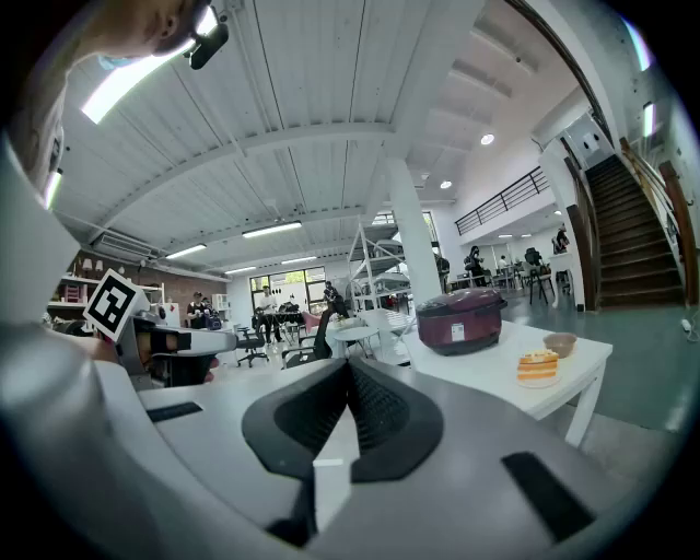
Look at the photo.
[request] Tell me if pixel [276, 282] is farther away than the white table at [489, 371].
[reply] yep
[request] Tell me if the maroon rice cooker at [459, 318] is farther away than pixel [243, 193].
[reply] nope
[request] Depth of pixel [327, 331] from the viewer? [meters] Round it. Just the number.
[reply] 2.25
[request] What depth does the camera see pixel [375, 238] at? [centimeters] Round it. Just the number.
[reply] 251
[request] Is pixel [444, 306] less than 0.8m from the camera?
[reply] yep
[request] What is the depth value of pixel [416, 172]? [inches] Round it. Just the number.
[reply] 234
